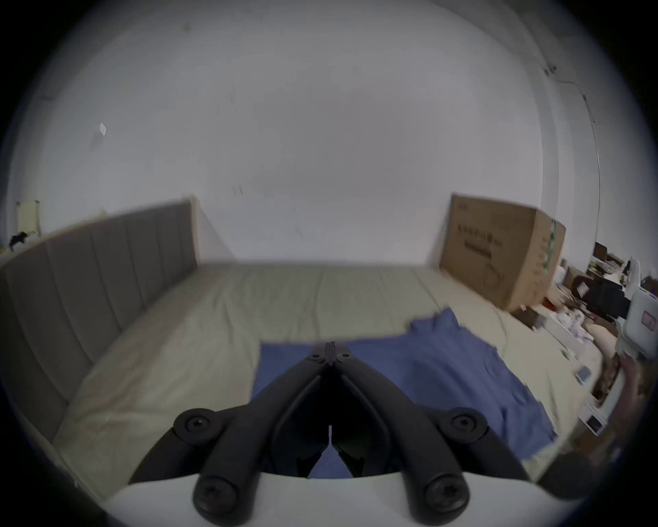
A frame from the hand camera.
**Question:** Farther one, the spot at pixel (429,206) or the spot at pixel (452,353)? Reply in plain English.
**Answer:** That's the spot at pixel (429,206).

**Question:** I'd like the distance from the camera to the spot at pixel (389,321). (Unit: centimetres) Reply in plain English.
**Answer:** The camera is 57.7 cm from the spot at pixel (389,321).

**Question:** What is the distance between the camera and the spot at pixel (462,338)? (Unit: centimetres) Reply in plain English.
**Answer:** Depth: 49.4 cm.

**Question:** I'd like the distance from the camera to the spot at pixel (346,133). (Unit: centimetres) Reply in plain English.
**Answer:** 85.6 cm, roughly.

**Question:** distance the spot at pixel (389,321) and the spot at pixel (429,206)
(Unit: centimetres) Reply in plain English.
**Answer:** Close to 82.4 cm.

**Question:** From this vantage point, how far off is the spot at pixel (290,229)? (Unit: centimetres) Reply in plain English.
**Answer:** It's 99.9 cm away.

**Question:** What's the range from the camera to the spot at pixel (303,171)? (Unit: centimetres) Reply in plain English.
**Answer:** That's 90.4 cm.

**Question:** Between the spot at pixel (303,171) and the spot at pixel (290,229), what's the distance? (Unit: centimetres) Reply in plain English.
**Answer:** Best guess: 30.5 cm.

